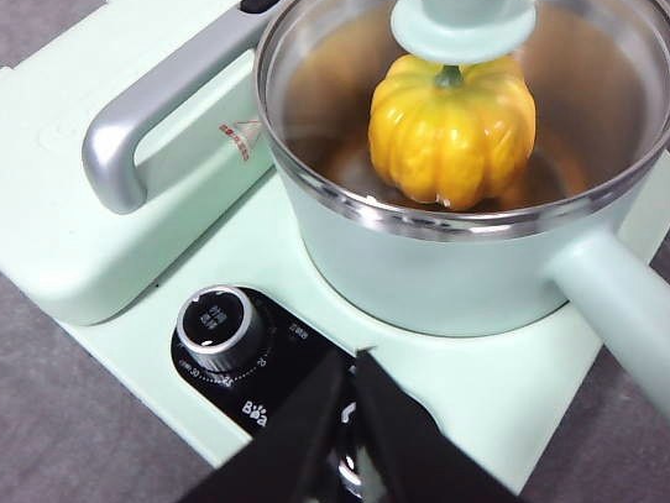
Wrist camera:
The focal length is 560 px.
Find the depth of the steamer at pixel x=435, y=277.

approximately 0.199 m

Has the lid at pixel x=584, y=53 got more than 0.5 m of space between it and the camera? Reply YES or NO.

NO

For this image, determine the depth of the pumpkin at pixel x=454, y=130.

approximately 0.241 m

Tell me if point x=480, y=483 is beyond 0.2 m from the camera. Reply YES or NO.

NO

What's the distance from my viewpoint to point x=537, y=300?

approximately 0.218 m

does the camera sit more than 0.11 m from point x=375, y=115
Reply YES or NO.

YES

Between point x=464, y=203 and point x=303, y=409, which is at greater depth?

point x=464, y=203

